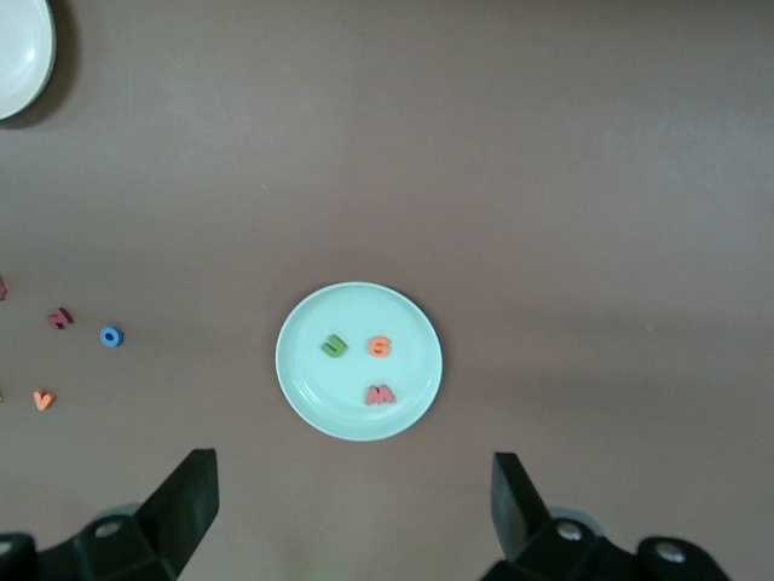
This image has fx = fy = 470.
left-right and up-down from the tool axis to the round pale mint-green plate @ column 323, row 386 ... Left: 0.07 metres, down: 0.11 metres.
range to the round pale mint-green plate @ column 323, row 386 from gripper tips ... 0.43 metres.
